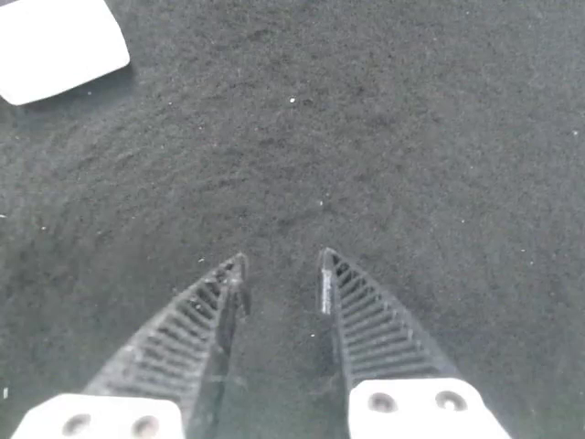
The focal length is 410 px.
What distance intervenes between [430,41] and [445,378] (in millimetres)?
152

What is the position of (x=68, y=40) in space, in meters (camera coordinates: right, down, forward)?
(-0.088, -0.070, 0.168)

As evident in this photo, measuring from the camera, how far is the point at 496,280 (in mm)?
163

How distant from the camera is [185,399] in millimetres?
80

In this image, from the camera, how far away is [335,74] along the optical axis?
0.177 m

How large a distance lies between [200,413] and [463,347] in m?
0.111

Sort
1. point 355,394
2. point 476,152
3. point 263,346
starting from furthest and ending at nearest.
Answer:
point 476,152, point 263,346, point 355,394

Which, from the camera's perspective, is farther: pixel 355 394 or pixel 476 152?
pixel 476 152

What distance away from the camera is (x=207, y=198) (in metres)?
0.162

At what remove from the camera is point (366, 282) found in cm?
11.6

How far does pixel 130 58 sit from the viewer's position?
0.172 m

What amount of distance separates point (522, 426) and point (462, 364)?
3.0 cm

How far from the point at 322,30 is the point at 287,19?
0.62 inches

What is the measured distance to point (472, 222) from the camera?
0.550 ft

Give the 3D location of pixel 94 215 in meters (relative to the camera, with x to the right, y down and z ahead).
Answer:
(-0.073, 0.001, 0.157)

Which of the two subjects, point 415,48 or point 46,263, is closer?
point 46,263

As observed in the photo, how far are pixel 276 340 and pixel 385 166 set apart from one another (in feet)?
0.266

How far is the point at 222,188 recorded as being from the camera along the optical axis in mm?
163

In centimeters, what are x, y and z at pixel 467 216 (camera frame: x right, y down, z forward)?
(7.3, 0.1, 16.8)

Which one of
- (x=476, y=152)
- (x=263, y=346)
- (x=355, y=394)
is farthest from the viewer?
(x=476, y=152)

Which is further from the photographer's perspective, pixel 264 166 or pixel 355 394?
pixel 264 166

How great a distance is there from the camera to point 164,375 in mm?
84

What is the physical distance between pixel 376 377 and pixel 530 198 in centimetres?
12.5
